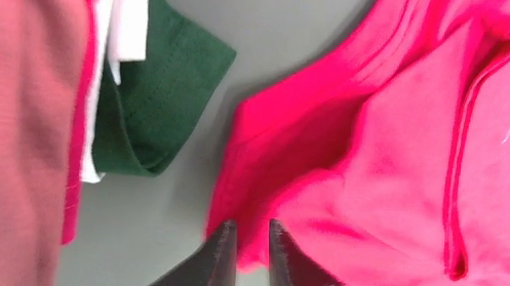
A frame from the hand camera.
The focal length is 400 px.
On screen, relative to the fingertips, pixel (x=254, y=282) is lower.
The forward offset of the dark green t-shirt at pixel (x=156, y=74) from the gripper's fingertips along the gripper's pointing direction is 4.7 cm.
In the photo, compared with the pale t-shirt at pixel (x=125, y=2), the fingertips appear lower.
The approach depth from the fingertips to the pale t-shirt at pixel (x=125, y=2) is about 4.6 cm.
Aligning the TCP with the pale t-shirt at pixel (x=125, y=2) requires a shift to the left.
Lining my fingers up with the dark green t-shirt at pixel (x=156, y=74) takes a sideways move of 3.7 cm to the left.
